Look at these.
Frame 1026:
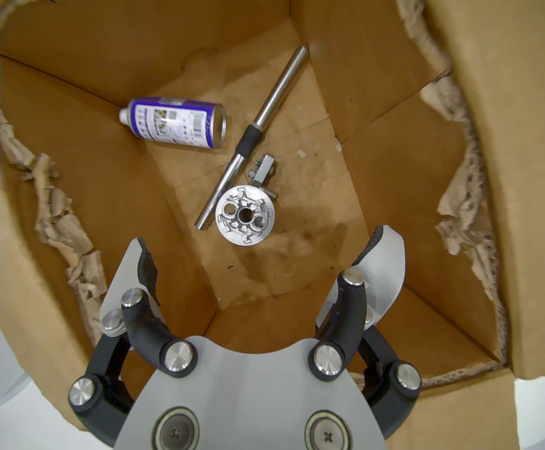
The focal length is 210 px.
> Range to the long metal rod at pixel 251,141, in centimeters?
22.5 centimetres.
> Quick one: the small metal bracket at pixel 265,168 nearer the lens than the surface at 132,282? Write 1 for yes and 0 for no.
0
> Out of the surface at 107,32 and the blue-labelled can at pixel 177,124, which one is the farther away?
The blue-labelled can at pixel 177,124.
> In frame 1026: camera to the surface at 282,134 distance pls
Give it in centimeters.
23.2 centimetres.
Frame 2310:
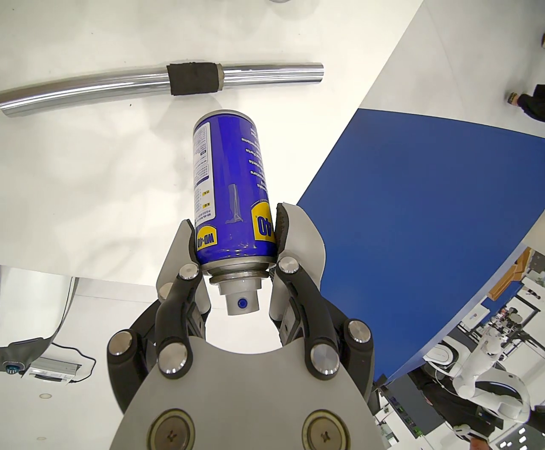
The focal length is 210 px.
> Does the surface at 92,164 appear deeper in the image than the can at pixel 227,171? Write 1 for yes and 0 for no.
1
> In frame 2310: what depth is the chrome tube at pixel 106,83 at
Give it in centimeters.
12.5 centimetres.
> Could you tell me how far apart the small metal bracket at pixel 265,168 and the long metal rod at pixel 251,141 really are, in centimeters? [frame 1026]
3.5 centimetres.
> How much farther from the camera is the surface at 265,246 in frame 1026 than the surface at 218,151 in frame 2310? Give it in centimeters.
14.1 centimetres.
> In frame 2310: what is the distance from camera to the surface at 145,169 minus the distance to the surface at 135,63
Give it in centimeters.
3.7 centimetres.
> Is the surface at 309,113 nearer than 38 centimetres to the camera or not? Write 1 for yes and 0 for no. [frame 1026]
1
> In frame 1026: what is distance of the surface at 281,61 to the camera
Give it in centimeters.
21.8 centimetres.
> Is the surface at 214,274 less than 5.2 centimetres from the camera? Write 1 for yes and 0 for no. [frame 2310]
0
